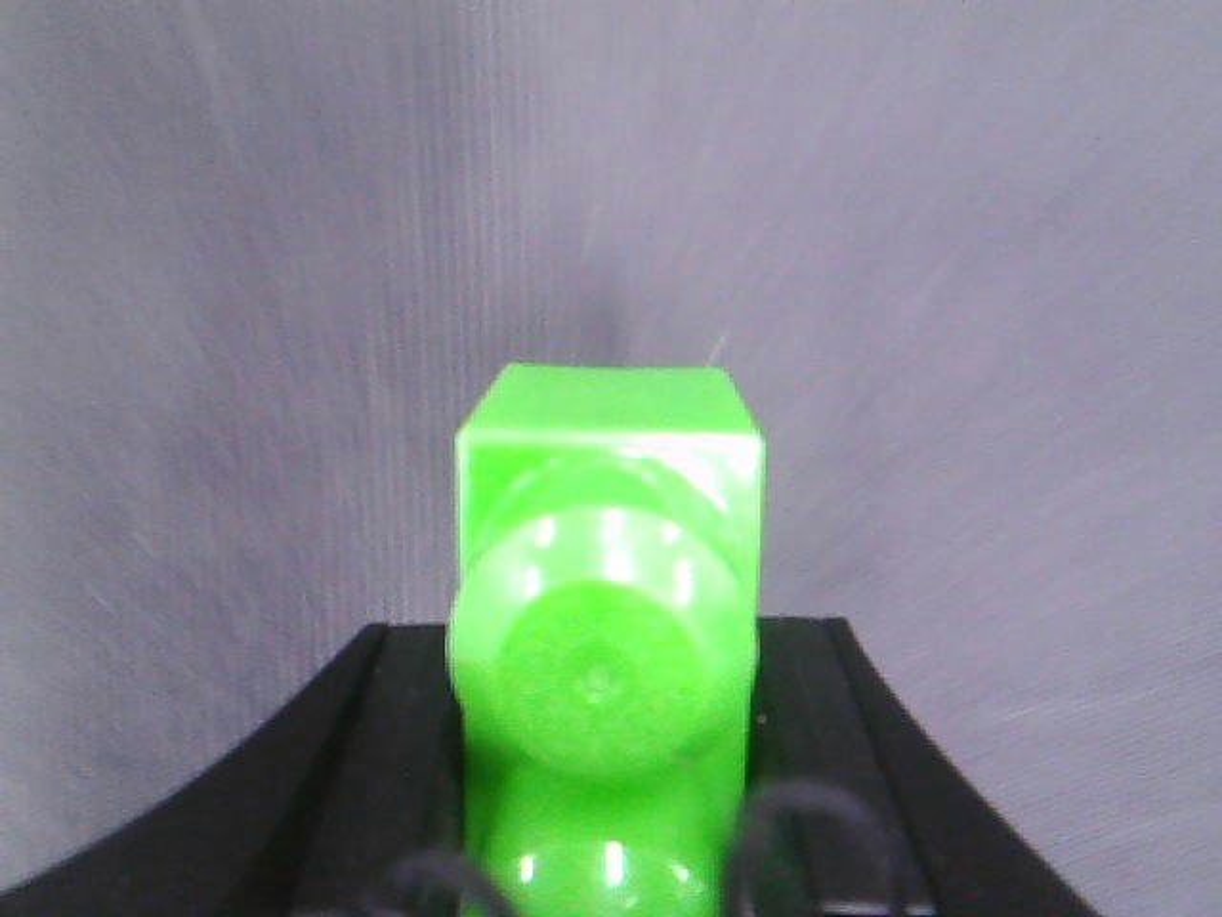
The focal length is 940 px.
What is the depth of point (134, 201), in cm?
19.0
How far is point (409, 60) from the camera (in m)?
0.186
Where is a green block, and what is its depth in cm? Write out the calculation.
Pixel: (613, 482)
Edge pixels: (449, 635), (754, 648)
Apparent size = √((754 − 449)² + (648 − 635)²) = 305 px
True size ≈ 3.0 cm
Depth = focal length × true size / apparent size = 940 × 3.0 / 305 = 9.2 cm
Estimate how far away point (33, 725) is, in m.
0.196
